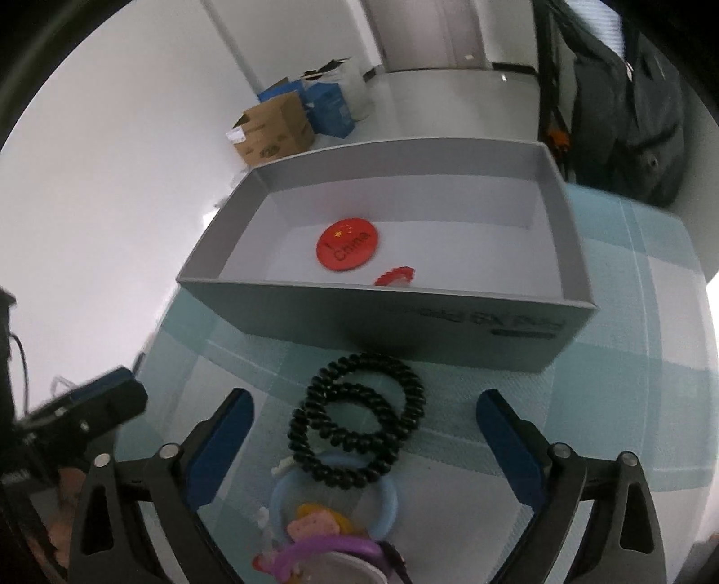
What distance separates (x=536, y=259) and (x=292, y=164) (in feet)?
0.506

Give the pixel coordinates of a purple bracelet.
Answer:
(327, 546)

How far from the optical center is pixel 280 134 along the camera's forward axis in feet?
2.617

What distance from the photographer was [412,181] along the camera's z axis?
14.6 cm

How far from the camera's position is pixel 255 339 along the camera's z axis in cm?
16.4

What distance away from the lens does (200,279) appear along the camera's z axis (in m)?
0.109

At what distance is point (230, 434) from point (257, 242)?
134 mm

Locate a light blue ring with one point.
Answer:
(388, 499)

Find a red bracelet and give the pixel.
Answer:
(396, 276)

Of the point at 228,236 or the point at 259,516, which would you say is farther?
the point at 228,236

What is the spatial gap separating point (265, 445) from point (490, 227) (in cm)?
18.0

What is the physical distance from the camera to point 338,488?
0.360 feet

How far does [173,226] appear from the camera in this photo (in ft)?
2.551

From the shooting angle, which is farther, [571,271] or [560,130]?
[560,130]

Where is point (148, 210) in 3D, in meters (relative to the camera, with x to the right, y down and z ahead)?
(-0.731, -0.343, 0.673)

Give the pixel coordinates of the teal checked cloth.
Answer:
[629,404]

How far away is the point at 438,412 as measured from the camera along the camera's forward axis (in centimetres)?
11.6

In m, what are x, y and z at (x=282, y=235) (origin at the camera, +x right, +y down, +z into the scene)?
(-0.064, -0.058, 0.199)

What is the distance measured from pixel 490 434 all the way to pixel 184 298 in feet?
0.809

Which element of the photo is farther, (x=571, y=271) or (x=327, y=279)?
(x=327, y=279)

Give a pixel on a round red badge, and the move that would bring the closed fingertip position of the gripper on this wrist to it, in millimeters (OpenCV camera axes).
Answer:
(348,251), offset (-12, -74, 40)

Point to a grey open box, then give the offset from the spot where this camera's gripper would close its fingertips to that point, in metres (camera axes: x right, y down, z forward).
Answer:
(404, 314), offset (0.011, -0.036, -0.042)

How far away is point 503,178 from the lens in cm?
12.3
